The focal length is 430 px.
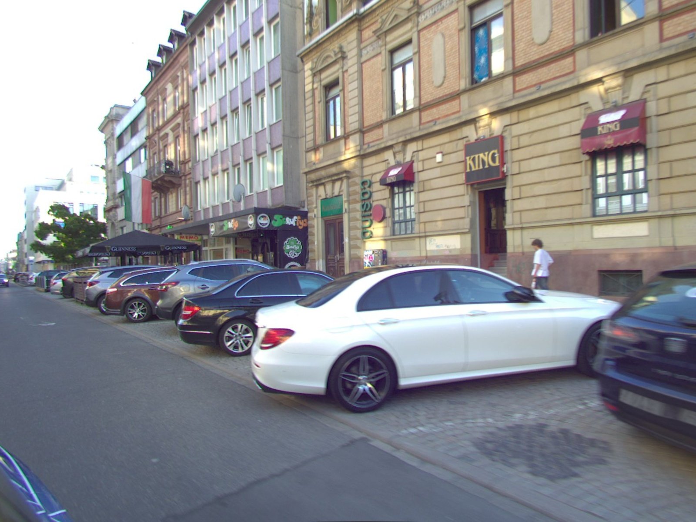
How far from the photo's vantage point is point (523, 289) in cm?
482

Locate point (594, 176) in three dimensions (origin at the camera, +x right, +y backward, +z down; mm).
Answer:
(5645, -9689, -1881)

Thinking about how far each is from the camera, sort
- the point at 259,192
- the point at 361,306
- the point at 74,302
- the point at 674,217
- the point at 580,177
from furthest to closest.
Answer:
1. the point at 74,302
2. the point at 259,192
3. the point at 580,177
4. the point at 674,217
5. the point at 361,306

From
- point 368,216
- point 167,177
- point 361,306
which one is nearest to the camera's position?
point 361,306

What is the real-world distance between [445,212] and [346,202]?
460cm

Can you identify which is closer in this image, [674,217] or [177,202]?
[674,217]

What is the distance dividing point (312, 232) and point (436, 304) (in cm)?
1396

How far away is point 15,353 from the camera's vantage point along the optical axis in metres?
8.44

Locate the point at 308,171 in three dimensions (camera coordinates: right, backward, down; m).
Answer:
(-1.65, -18.35, -3.67)

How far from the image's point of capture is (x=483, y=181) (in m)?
12.0

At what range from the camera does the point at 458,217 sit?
12.6m

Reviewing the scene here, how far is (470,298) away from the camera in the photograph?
15.5ft

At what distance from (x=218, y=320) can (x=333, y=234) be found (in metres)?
10.6

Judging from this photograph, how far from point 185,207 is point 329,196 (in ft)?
56.8

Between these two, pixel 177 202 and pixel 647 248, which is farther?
pixel 177 202

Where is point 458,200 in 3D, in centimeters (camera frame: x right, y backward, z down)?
(323, -1260, -172)

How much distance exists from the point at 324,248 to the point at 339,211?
1938 millimetres

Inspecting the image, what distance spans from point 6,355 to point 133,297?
4117 mm

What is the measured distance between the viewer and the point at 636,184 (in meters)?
9.04

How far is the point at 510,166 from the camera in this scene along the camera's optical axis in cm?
1122

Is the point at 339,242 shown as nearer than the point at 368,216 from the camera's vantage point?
No

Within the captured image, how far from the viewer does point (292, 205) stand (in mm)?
19014

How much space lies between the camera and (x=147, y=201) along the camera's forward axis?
32.5 metres
